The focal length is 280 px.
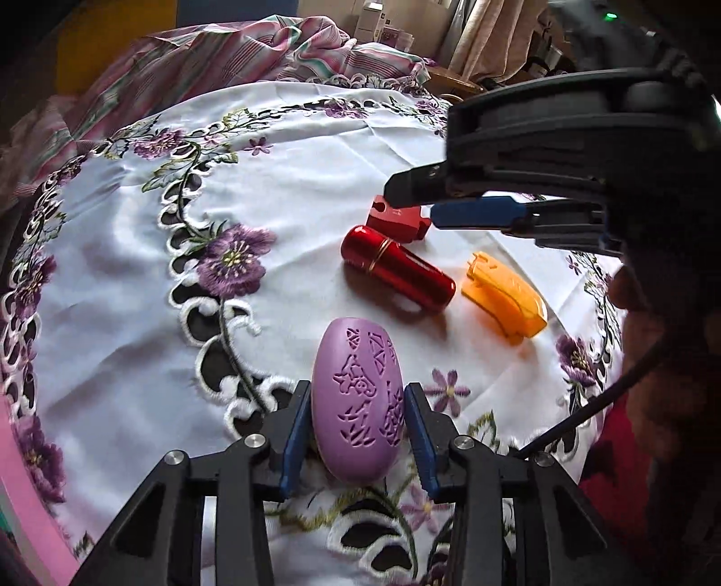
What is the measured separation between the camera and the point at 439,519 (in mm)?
107

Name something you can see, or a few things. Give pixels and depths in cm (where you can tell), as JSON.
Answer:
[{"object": "flat red jigsaw-shaped block", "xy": [394, 223], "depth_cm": 18.7}, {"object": "thin gold band", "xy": [378, 255]}, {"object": "smooth lilac oval plastic case", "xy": [358, 406], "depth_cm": 10.1}, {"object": "translucent orange plastic shell", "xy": [505, 295], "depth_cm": 16.5}, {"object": "white embroidered tablecloth", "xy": [316, 180], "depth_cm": 21.2}]

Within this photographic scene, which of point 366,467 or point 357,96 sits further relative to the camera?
point 357,96

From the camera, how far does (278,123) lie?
0.252 metres

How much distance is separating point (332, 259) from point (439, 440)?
0.128 m

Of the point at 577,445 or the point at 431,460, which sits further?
the point at 577,445

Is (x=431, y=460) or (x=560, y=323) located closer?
(x=431, y=460)

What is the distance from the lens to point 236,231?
0.553 ft

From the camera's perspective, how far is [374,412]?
10.1cm

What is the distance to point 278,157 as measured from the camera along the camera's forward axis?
0.219 metres

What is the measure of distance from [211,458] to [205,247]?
135 millimetres

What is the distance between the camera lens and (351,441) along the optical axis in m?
0.094

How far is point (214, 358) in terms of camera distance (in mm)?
126

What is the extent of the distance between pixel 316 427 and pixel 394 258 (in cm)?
10.1

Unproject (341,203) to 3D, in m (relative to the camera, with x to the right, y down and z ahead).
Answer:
(-0.013, -0.088, 0.204)

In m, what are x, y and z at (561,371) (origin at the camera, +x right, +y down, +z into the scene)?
(0.156, 0.043, 0.168)

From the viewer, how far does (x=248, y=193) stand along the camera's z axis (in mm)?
189

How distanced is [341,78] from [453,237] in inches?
15.16
